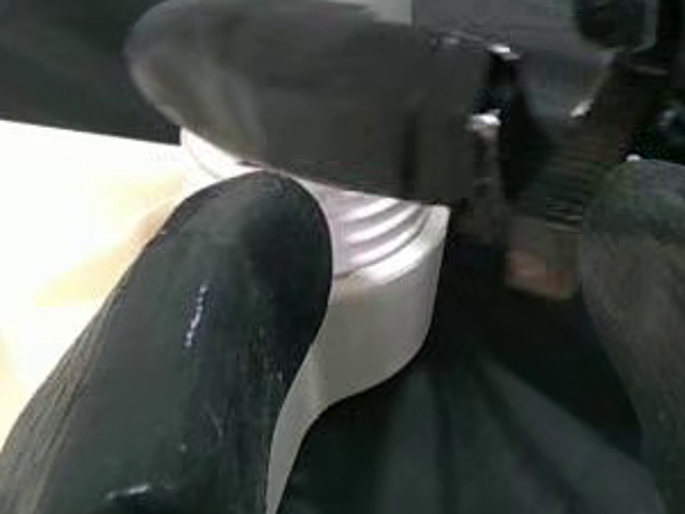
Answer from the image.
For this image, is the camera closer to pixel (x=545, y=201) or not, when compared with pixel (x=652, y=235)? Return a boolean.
False
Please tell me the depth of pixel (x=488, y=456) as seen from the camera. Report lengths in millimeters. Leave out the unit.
194
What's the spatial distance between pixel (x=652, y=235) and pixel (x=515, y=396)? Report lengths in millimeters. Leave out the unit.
128
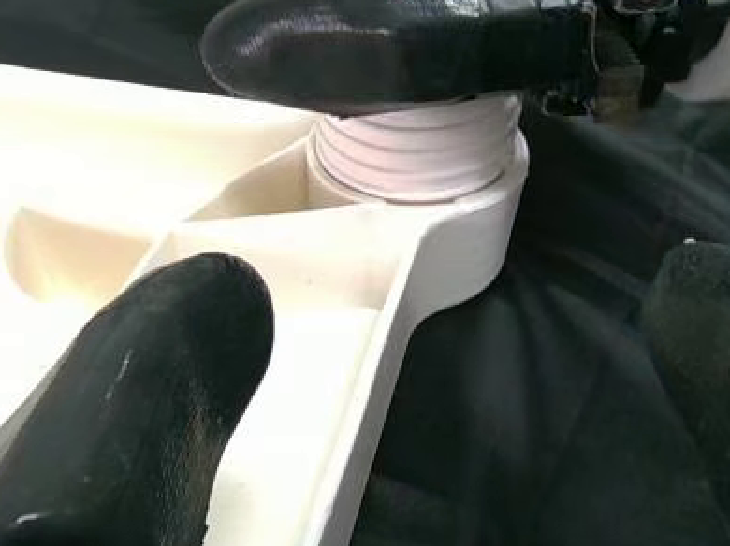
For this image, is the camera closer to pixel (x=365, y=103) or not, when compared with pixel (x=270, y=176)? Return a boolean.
True
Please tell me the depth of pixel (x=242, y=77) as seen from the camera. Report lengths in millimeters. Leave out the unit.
148
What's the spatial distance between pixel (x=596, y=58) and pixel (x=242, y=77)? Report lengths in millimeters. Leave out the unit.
68
